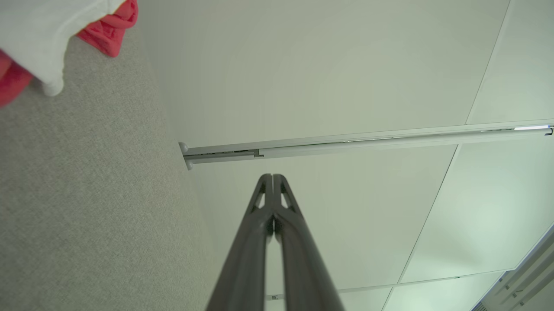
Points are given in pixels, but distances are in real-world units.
The distance of the spot at column 95, row 186 from the spot at column 314, row 60 is about 61.4 cm.
Checking the spot at column 95, row 186 against the spot at column 314, row 60, the farther from the camera turns out to be the spot at column 314, row 60.
The distance between the camera and the spot at column 357, row 292 comes out to 136.6 cm.
The direct distance between the spot at column 221, row 81 and the spot at column 335, row 129 works out to 40.9 cm.
The 3D distance between the spot at column 448, row 207 and the spot at column 357, row 292 comes to 78.5 cm.
In camera coordinates, the spot at column 221, row 81 has a depth of 63.7 cm.
The camera is separated from the spot at column 335, row 129 by 74.4 cm.
The spot at column 448, row 207 appears at a camera distance of 102.4 cm.
